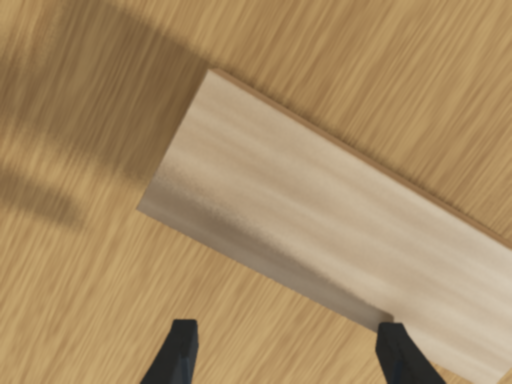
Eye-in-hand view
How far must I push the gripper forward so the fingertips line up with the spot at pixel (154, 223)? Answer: Projected onto the approach axis, the distance from the fingertips to the spot at pixel (154, 223) comes to 4.0cm.
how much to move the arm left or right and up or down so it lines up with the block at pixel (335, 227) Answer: For a straight-on approach to the block at pixel (335, 227), shift the end effector 1.4cm right and 3.9cm up.
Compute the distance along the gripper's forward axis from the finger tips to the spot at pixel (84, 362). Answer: The gripper's remaining advance to be level with the spot at pixel (84, 362) is 3.5cm.
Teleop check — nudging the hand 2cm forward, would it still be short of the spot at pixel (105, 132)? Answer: Yes.
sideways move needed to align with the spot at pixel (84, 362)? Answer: The TCP must translate sideways to align with the spot at pixel (84, 362), by 9.2cm left.
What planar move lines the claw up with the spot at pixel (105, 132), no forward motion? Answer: Getting the TCP in line with the spot at pixel (105, 132) takes 6.9cm left and 6.1cm up.
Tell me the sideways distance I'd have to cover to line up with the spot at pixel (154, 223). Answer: The left-right offset of the spot at pixel (154, 223) with respect to the end effector is 5.3cm left.
